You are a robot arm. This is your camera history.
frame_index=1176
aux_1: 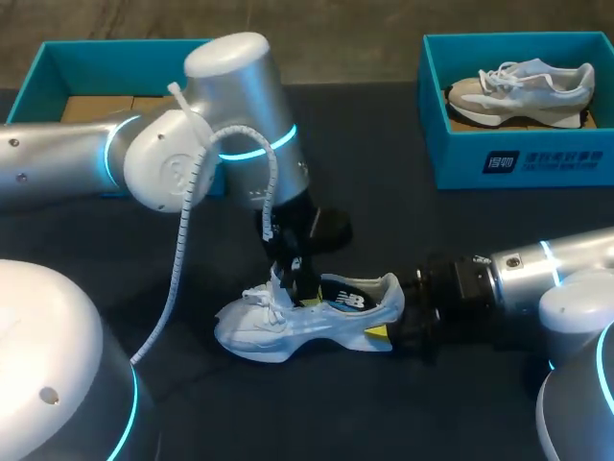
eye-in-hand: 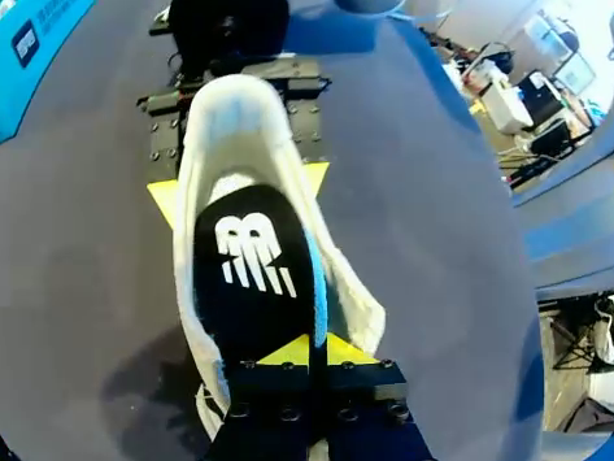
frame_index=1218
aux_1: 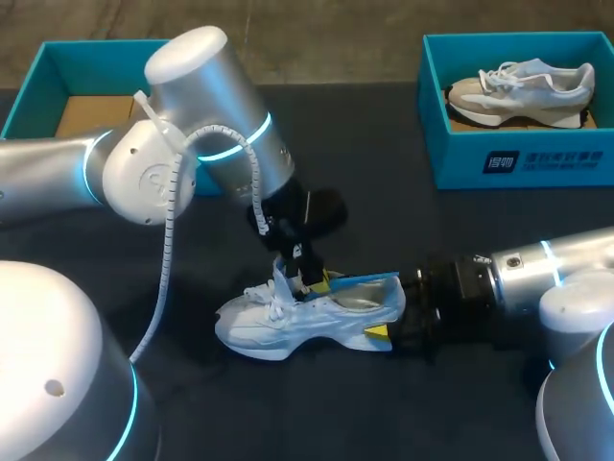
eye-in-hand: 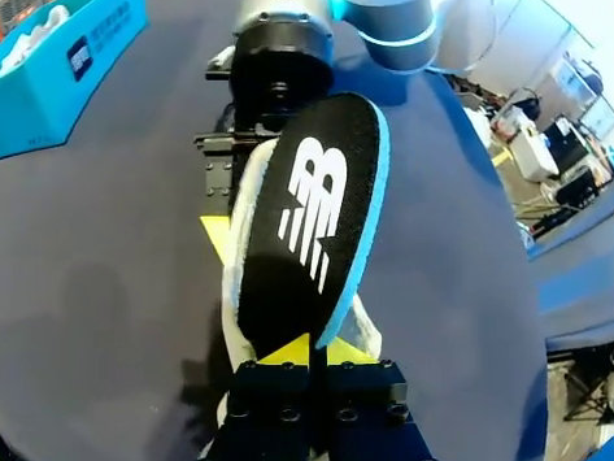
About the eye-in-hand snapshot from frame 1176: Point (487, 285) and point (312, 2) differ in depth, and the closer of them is point (487, 285).
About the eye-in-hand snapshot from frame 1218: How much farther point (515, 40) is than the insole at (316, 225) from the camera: 1268 mm.
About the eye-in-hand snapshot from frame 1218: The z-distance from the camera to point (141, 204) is 236 mm.
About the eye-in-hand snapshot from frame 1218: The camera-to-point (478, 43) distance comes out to 1551 mm.
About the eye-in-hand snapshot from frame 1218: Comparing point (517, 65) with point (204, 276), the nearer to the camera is point (204, 276).
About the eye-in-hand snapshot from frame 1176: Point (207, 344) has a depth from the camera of 98 mm.
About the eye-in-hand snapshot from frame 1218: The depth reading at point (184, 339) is 197 mm.
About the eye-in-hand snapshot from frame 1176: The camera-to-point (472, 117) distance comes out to 342 mm.
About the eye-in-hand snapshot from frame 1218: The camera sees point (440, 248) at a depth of 277 mm.
